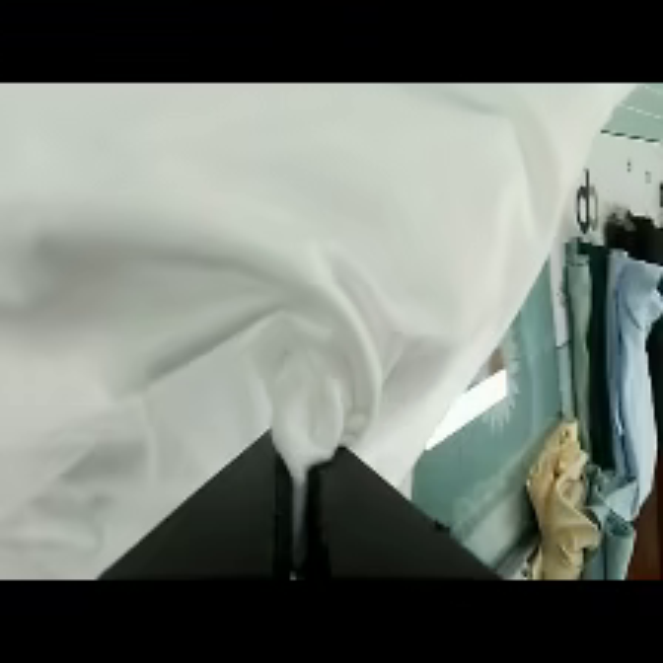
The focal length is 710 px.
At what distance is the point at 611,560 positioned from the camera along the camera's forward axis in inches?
29.18

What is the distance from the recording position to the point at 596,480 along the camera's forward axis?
0.83m

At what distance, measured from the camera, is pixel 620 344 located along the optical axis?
89.4cm

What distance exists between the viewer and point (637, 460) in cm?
90.4

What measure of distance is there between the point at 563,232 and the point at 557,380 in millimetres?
188

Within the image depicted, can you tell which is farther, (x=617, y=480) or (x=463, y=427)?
(x=617, y=480)

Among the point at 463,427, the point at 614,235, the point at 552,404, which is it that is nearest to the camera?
the point at 463,427

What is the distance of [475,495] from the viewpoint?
2.162 feet

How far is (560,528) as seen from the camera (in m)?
0.73

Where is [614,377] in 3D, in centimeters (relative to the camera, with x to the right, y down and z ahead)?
(38.8, 4.4, 90.2)

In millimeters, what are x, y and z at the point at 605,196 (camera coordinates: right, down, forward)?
(429, -211, 1026)

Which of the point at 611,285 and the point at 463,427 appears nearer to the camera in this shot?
the point at 463,427

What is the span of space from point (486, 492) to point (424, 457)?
0.13 m

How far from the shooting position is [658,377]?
1116 millimetres

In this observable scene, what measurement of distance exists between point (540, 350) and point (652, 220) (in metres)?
0.50

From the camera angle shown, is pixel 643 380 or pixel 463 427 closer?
pixel 463 427

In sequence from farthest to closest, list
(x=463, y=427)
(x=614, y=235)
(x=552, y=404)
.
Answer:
1. (x=614, y=235)
2. (x=552, y=404)
3. (x=463, y=427)

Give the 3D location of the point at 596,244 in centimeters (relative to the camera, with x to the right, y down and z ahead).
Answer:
(40.1, -13.8, 99.0)

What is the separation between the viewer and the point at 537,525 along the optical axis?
77.4 centimetres

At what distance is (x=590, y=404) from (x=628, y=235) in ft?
1.12

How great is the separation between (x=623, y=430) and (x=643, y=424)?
2.59 inches

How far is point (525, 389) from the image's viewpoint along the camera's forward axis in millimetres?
766

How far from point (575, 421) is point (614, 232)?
1.135 feet
